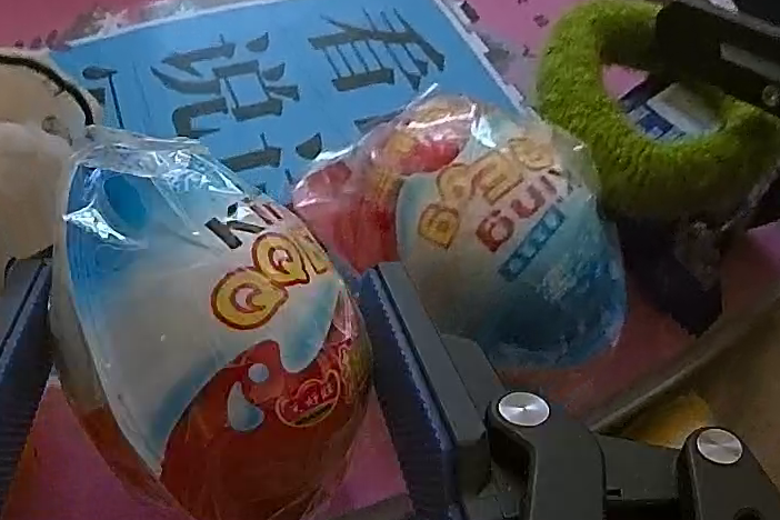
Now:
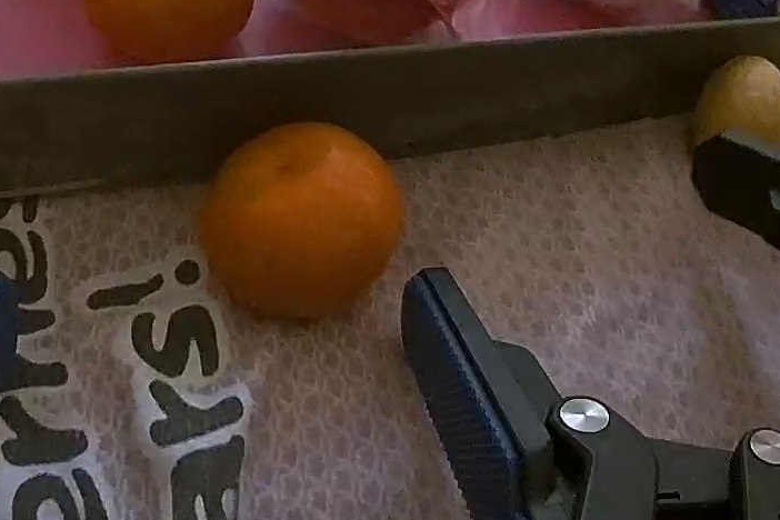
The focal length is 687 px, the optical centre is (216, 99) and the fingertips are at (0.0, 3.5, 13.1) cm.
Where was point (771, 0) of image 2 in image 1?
[714, 282]
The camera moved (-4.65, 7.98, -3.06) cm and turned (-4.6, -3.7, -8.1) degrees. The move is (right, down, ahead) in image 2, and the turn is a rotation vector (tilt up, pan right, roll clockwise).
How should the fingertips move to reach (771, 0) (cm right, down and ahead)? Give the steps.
Match in image 1: (714, 282)
Lens distortion: too large to triangulate
Depth ~ 15.3 cm
Right of the camera ~ 16.5 cm
Down from the camera ~ -2.9 cm
Offset = (right, down, depth) - fingertips = (16.5, -2.9, 15.3) - (0.0, 3.5, 13.1) = (16.5, -6.4, 2.2) cm
Is that point where the fingertips would close? no
